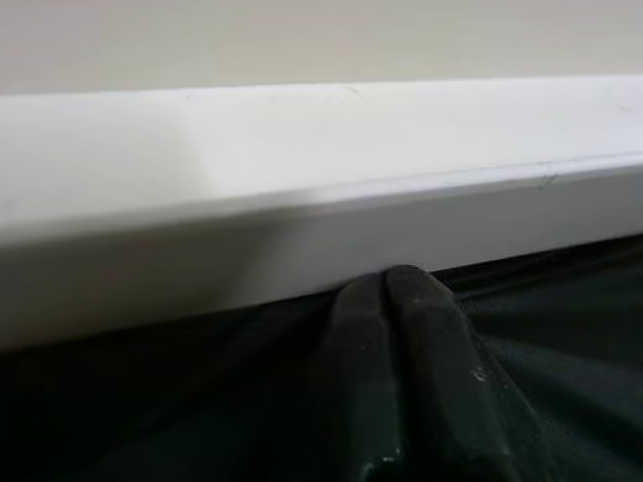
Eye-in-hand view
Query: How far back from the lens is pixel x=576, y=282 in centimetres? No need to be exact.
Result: 12
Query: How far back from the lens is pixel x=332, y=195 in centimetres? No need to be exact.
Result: 8
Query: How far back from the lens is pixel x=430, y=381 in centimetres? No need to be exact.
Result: 6
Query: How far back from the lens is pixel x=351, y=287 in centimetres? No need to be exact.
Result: 8
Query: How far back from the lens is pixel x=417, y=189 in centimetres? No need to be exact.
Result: 8
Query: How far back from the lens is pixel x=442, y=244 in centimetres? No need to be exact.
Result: 9
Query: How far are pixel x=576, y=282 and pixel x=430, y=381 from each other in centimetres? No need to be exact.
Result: 8
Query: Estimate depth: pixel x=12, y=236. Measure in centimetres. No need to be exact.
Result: 8
